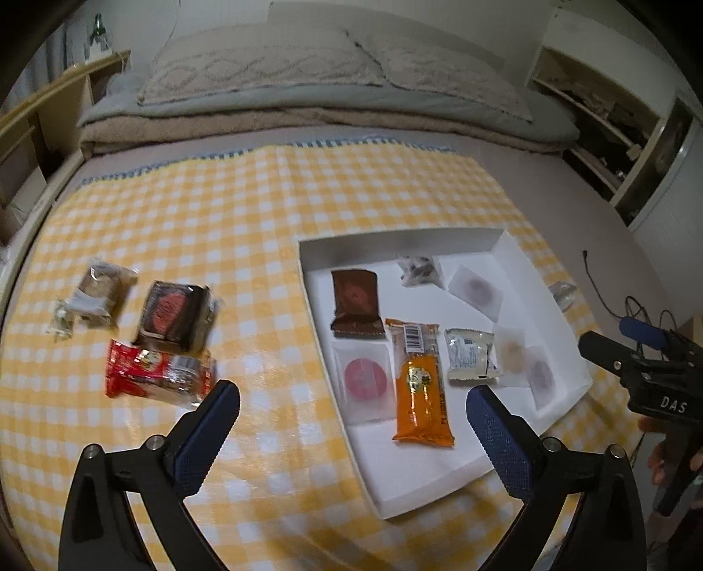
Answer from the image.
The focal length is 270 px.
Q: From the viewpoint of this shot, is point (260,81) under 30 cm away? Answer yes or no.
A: no
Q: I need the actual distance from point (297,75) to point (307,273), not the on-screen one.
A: 65.0 cm
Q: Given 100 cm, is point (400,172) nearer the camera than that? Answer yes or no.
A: yes
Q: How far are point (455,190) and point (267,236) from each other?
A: 36.0 cm
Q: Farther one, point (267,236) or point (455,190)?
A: point (455,190)
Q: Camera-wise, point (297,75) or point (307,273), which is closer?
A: point (307,273)
